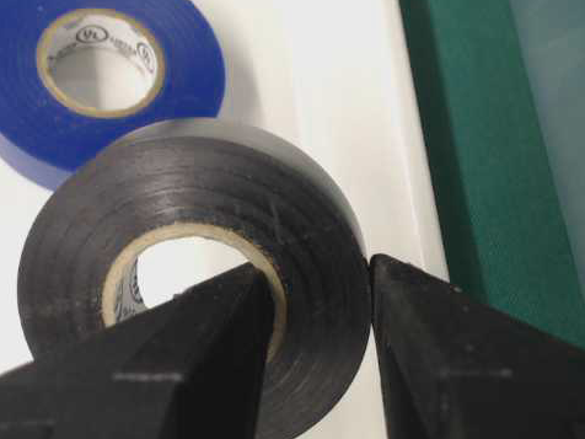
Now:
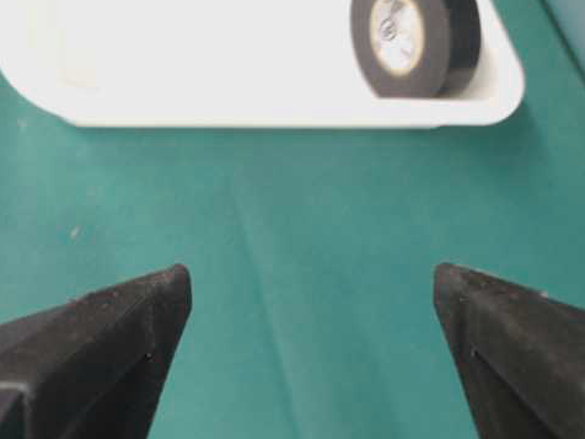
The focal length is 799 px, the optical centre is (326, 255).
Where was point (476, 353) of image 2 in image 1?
on the gripper
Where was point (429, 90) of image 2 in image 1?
out of view
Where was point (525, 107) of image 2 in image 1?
out of view
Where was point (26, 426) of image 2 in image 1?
on the gripper
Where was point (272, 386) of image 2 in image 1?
out of view
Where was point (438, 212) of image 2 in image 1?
out of view
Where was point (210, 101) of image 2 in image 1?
out of view
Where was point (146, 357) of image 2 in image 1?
on the gripper
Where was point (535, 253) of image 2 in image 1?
out of view
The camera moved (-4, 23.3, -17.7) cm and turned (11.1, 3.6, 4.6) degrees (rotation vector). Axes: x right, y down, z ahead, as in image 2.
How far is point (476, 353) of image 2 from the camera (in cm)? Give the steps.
Same point in image 1: it moves with the camera, so can't triangulate
Depth by eye ≈ 13.8 cm
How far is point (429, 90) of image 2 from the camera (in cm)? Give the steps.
Same point in image 1: out of view, so can't triangulate
Depth by eye ≈ 34.4 cm
